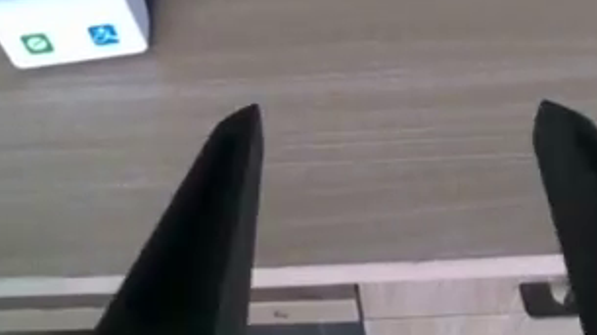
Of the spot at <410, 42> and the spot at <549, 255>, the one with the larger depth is the spot at <410, 42>.
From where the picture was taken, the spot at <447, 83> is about 0.389 m away.
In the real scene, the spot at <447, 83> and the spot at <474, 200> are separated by 0.081 m, point to point.
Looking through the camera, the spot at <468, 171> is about 0.358 m away.
